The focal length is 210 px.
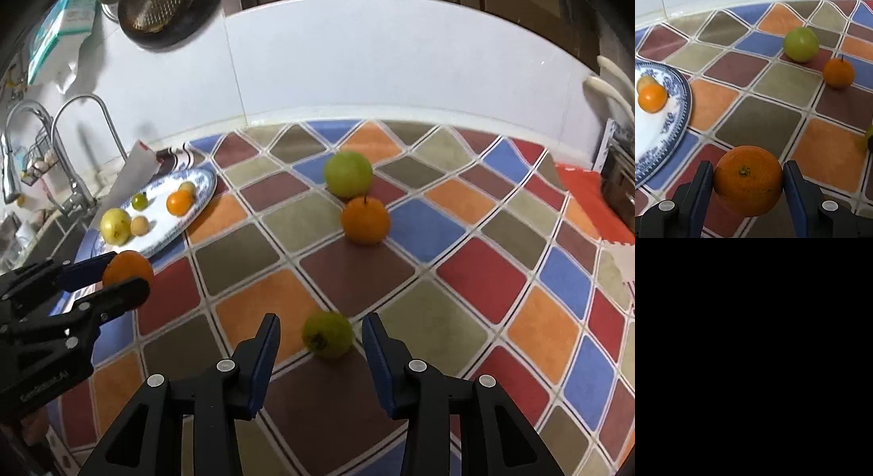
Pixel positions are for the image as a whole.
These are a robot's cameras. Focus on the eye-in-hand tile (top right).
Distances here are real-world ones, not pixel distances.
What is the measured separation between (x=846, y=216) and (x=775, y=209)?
0.310 ft

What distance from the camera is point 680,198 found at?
89mm

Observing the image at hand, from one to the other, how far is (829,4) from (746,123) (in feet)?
1.093

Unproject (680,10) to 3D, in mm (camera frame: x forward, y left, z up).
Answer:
(327, 131, 192)

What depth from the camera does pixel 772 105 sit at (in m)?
0.234

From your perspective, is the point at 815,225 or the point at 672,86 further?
the point at 672,86

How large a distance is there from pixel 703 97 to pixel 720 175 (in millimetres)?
150

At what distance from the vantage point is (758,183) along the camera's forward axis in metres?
0.108

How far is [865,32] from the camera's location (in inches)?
14.49

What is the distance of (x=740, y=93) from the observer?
0.248 meters

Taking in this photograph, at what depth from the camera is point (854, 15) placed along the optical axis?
0.399 meters

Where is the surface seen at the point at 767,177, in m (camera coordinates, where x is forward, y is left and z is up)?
(0.110, -0.007, -0.031)

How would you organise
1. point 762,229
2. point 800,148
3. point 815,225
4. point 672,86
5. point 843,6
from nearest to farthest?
1. point 815,225
2. point 762,229
3. point 800,148
4. point 672,86
5. point 843,6

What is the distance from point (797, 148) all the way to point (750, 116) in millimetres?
61

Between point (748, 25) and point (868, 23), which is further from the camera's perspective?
point (868, 23)

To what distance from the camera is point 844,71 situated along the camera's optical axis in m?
0.231

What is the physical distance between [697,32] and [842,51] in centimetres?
24.7

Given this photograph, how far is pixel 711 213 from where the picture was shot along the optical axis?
0.513 feet

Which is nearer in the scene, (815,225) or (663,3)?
(815,225)

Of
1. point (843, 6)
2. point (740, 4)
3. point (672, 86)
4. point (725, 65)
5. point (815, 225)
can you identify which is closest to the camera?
point (815, 225)

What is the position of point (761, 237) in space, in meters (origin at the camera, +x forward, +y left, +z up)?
(0.143, -0.006, -0.090)

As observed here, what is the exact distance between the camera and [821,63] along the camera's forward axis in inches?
11.37

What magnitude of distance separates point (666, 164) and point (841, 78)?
0.696ft
